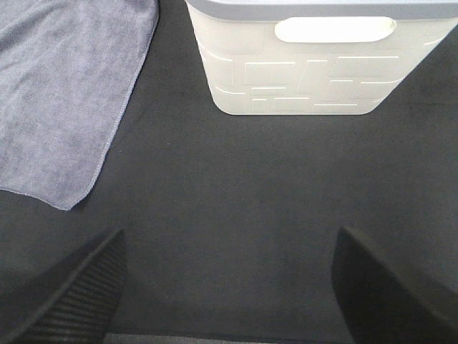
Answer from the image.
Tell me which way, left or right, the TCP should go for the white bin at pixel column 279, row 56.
right

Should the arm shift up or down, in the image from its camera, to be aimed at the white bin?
up

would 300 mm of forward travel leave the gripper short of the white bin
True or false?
False

